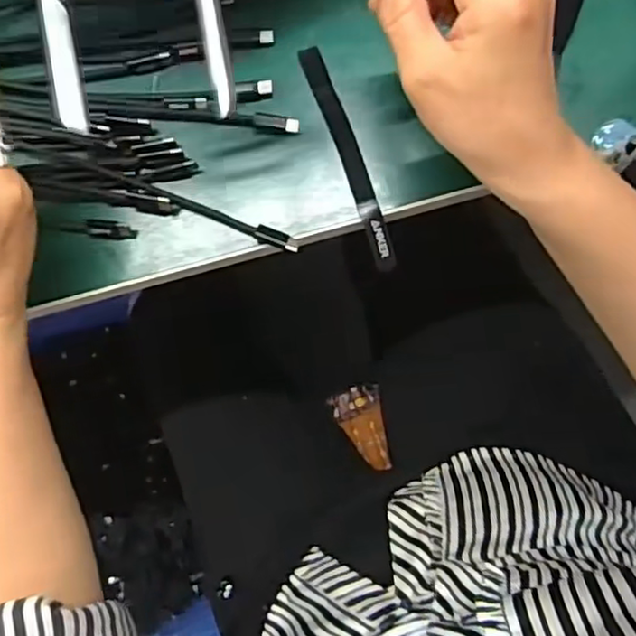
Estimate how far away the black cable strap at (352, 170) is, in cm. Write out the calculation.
Edges: (308, 47), (391, 270)
True size ≈ 13.8 cm
Apparent size = √((391 - 308)² + (270 - 47)²) = 238 px
Focal length ≈ 650 px
Distance = focal length × true size / apparent size = 650 × 13.8 / 238 = 37.7 cm
